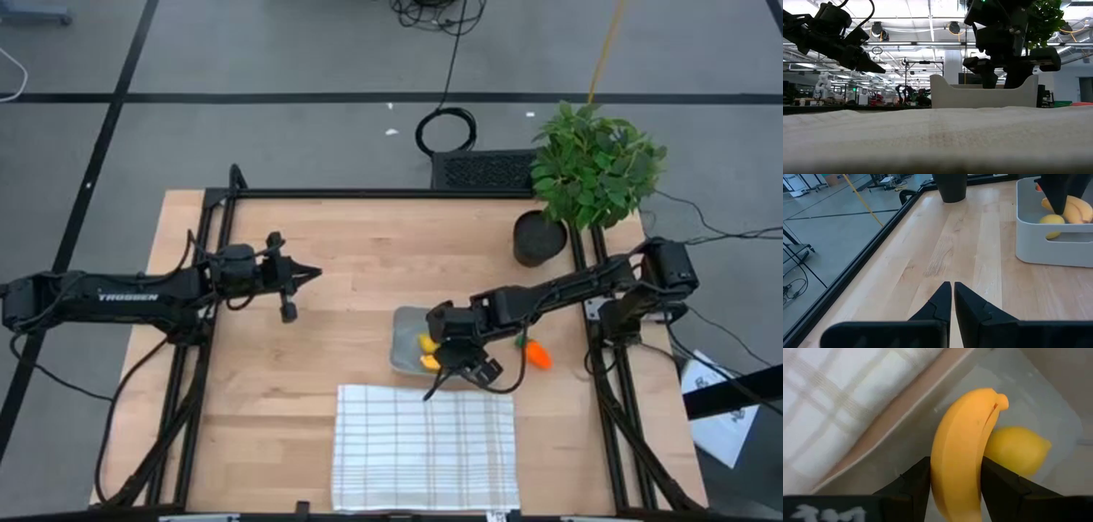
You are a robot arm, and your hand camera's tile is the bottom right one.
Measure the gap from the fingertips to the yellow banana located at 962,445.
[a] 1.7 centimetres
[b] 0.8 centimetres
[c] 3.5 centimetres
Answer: [c]
